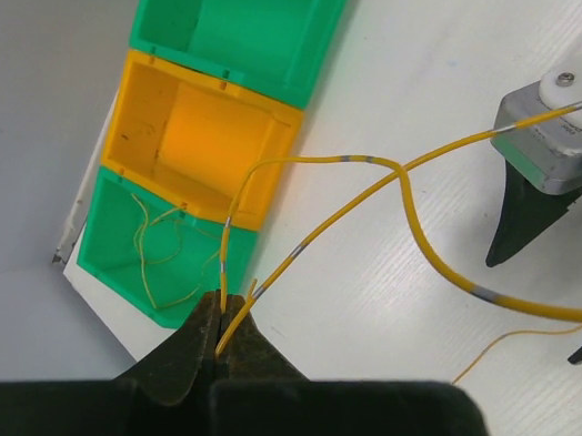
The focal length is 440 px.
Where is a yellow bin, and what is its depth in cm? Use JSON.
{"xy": [190, 130], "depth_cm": 48.2}
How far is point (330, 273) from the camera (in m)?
0.42
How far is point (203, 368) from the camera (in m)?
0.08
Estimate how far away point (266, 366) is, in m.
0.08
